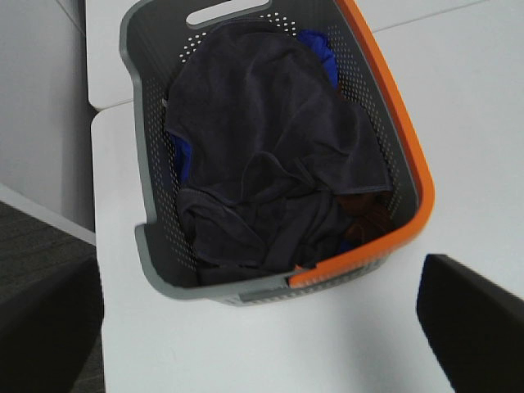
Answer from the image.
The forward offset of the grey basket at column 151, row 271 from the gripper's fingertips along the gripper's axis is 19.4 centimetres.
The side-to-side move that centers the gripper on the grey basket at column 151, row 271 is 8.9 centimetres left.
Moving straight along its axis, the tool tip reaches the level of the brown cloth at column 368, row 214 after 31.3 centimetres.
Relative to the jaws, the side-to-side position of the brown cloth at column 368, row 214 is 12.8 centimetres right.
